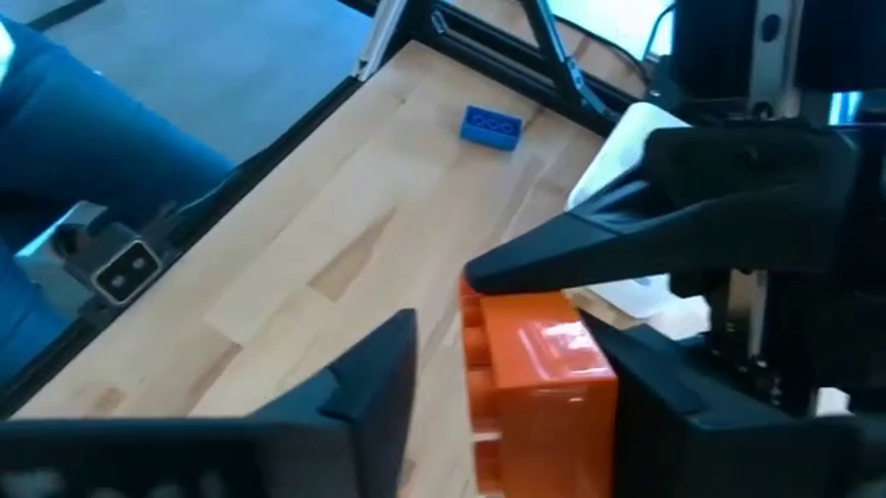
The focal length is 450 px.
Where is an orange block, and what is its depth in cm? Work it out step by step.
Location: (543, 382)
Endpoints: (468, 389), (616, 389)
Span in pixels = 616 - 468 = 148 px
Real span ≈ 2.5 cm
Depth = focal length · real span / span in pixels = 450 · 2.5 / 148 = 7.6 cm
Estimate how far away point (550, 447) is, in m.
0.078
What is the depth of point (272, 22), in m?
1.592
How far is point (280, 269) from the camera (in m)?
0.391
